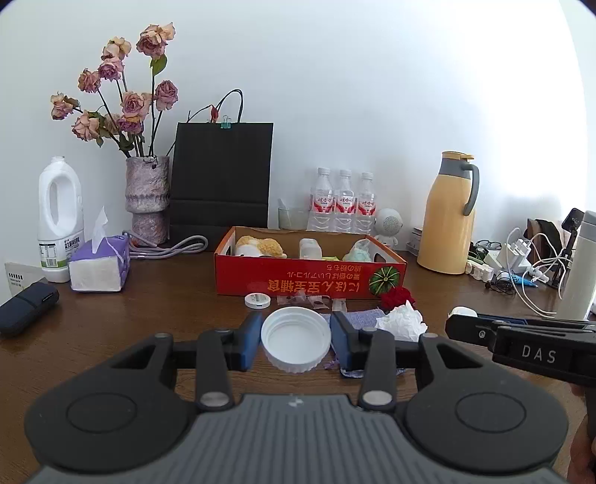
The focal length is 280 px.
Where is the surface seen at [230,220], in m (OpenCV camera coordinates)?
(-0.164, -0.072, 0.674)

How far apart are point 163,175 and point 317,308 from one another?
0.523 m

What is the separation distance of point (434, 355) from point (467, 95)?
1028 millimetres

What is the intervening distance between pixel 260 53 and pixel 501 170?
0.935 m

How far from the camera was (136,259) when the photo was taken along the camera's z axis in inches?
22.47

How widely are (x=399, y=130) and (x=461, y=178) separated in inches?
10.39

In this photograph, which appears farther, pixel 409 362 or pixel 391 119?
pixel 391 119

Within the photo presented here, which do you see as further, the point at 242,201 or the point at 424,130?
the point at 424,130

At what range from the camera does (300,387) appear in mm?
263

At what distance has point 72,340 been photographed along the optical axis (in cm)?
26.2

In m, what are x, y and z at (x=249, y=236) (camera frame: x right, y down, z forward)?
(-0.104, -0.028, 0.603)

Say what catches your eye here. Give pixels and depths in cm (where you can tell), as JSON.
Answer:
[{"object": "purple tissue pack", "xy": [100, 263], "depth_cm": 38.2}, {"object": "red cardboard box", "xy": [309, 285], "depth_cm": 45.8}, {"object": "yellow thermos jug", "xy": [449, 220], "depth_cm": 61.7}, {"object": "small round white tin", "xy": [257, 301], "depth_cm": 42.8}, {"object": "black paper bag", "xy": [223, 175], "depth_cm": 64.8}, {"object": "white bottle cap", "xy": [296, 344]}]

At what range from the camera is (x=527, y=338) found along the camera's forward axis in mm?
97

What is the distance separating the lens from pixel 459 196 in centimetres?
59.6

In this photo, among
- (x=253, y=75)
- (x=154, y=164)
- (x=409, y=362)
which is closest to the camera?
(x=409, y=362)

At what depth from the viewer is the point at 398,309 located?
34.2 centimetres

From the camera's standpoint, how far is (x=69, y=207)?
1.356 ft

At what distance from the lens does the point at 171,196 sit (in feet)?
2.124
